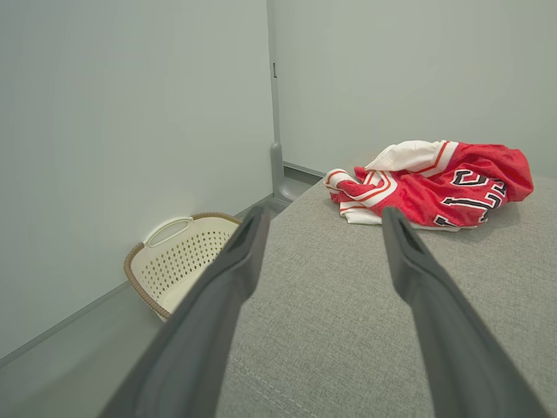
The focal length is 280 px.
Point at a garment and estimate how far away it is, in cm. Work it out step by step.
Position in the image: (447, 180)
Edges: (425, 228), (431, 142)
Size in pixels = √((431 − 425)² + (228 − 142)²) = 86 px
True size ≈ 10.0 cm
Distance = focal length × true size / size in pixels = 280 × 10.0 / 86 = 32.6 cm
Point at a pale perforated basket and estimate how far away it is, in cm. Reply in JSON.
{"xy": [166, 265], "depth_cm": 62.2}
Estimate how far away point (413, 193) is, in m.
0.33
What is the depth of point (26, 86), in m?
0.37
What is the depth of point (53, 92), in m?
0.40
